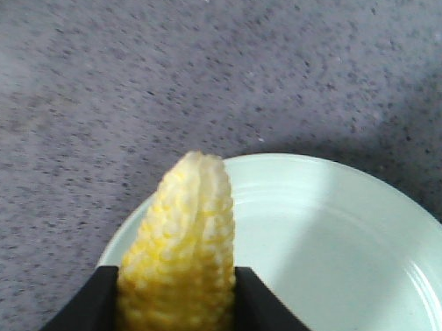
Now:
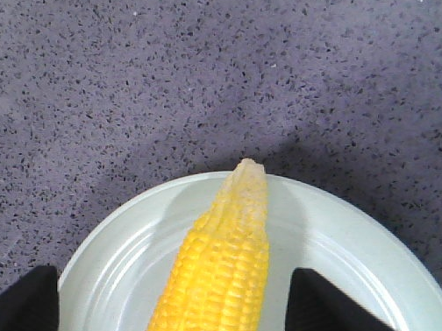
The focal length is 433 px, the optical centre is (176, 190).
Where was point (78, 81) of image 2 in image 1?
[143, 59]
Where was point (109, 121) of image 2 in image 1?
[169, 98]
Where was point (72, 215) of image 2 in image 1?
[124, 184]
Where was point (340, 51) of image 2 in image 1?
[404, 50]
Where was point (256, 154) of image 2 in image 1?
[311, 141]
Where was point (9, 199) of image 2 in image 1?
[65, 163]
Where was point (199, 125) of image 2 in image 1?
[258, 109]
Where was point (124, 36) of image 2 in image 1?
[192, 20]
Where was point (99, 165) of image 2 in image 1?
[155, 140]
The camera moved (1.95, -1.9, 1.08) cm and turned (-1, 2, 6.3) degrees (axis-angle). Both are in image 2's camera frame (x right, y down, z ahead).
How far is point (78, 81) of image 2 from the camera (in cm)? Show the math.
Match in image 1: (143, 59)
Lens distortion: small
Without the rotation = (143, 59) rotated by (1, -2, -6.3) degrees = (113, 55)
Parallax in x = 113 - 78 = 35 px
Pixels from centre = 113 - 176 = -63 px
Depth = (focal length × move right - pixels from centre × move ahead) / parallax = (433 × 1.95 - (-63) × 1.08) / 35 = (844.35 - (-68.04)) / 35 = 912.39 / 35 = 26.1 cm
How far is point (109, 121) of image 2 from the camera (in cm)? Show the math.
Match in image 1: (169, 98)
Lens distortion: small
Without the rotation = (169, 98) rotated by (1, -2, -6.3) degrees = (143, 92)
Parallax in x = 143 - 109 = 34 px
Pixels from centre = 143 - 176 = -33 px
Depth = (focal length × move right - pixels from centre × move ahead) / parallax = (433 × 1.95 - (-33) × 1.08) / 34 = (844.35 - (-35.64)) / 34 = 879.99 / 34 = 25.9 cm
